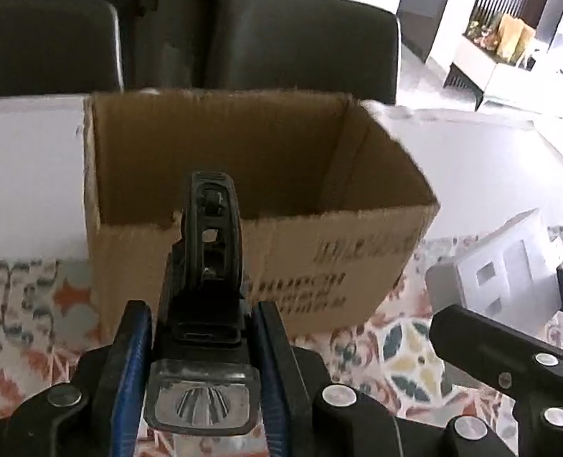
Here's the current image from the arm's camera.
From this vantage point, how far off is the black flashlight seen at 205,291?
Roughly 112 millimeters.

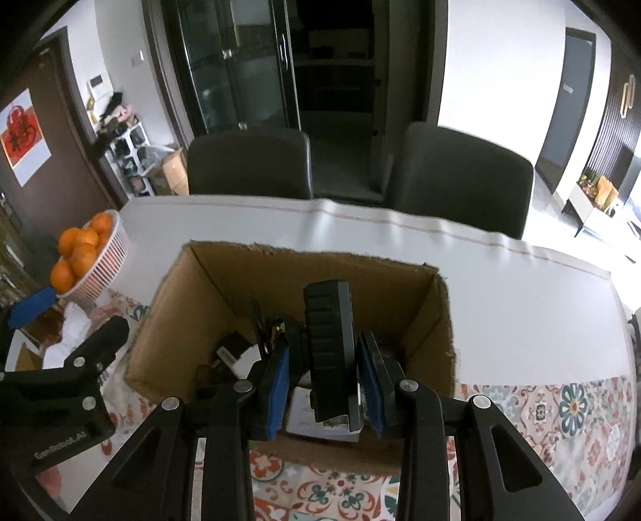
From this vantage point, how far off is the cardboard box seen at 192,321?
Roughly 230 millimeters.

